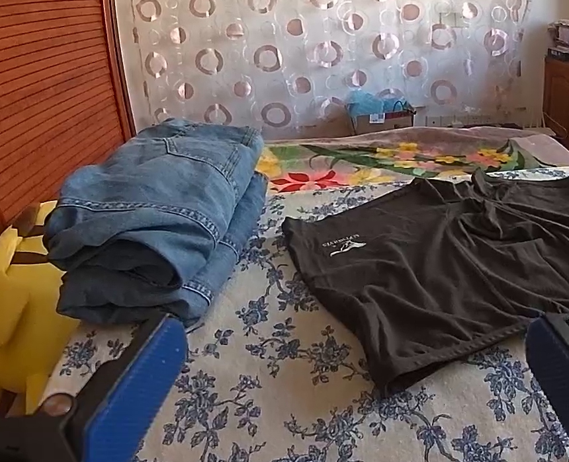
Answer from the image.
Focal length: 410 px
(1) how far is it the spot at (419, 30) to the spot at (527, 251)
Give it in meters. Reply in plain English.
Solution: The direct distance between the spot at (419, 30) and the spot at (527, 251) works out to 1.939 meters.
(2) More than 3 meters between the camera and the spot at (419, 30)?
Solution: No.
(3) Can you tell how far the spot at (259, 236) is from the camera (meters)? Reply in plain English.
Solution: In this image, the depth of the spot at (259, 236) is roughly 0.482 meters.
